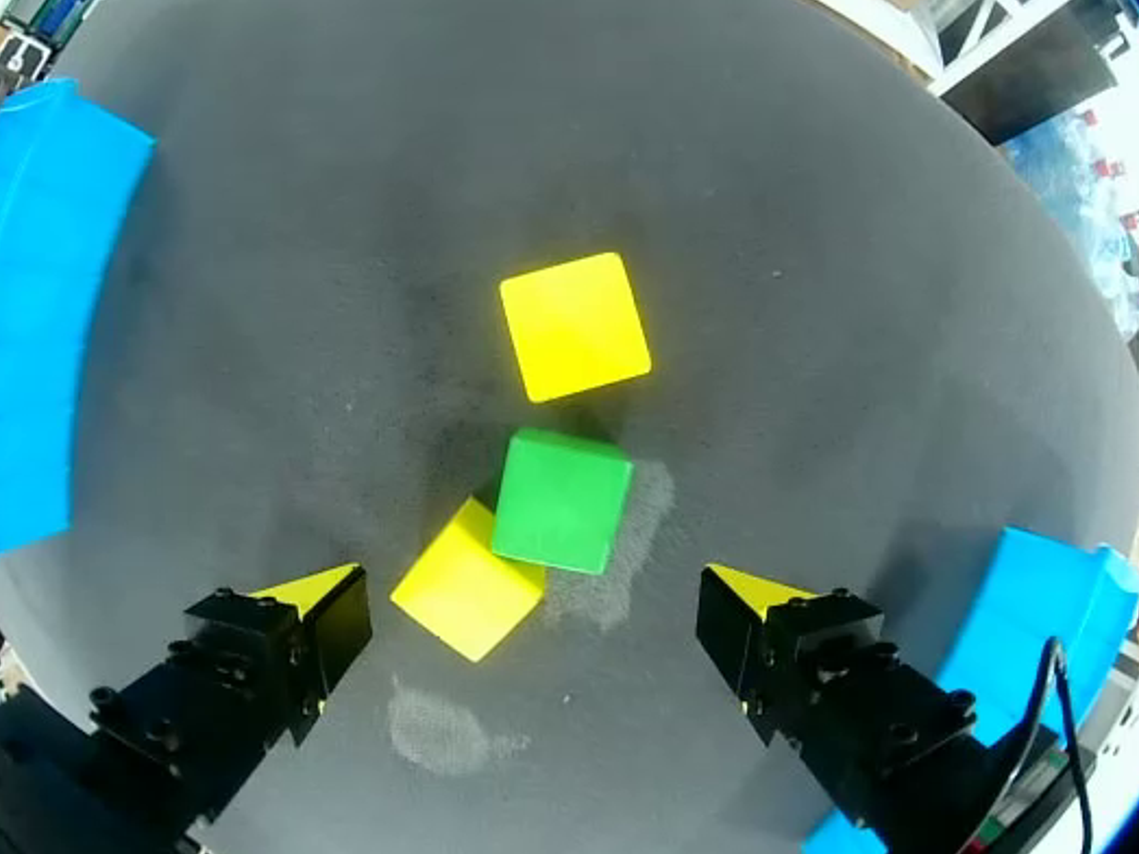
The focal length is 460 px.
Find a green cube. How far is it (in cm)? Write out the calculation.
Position in the image: (562, 499)
Edge pixels: (500, 488), (621, 516)
Size in pixels = √((621 - 500)² + (516 - 488)²) = 124 px
Actual size ≈ 2.9 cm
Distance = focal length × actual size / size in pixels = 460 × 2.9 / 124 = 10.8 cm
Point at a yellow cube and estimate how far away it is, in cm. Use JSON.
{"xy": [467, 582], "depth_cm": 10.6}
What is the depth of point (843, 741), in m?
0.043
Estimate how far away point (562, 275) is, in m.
0.099
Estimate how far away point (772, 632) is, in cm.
6.8
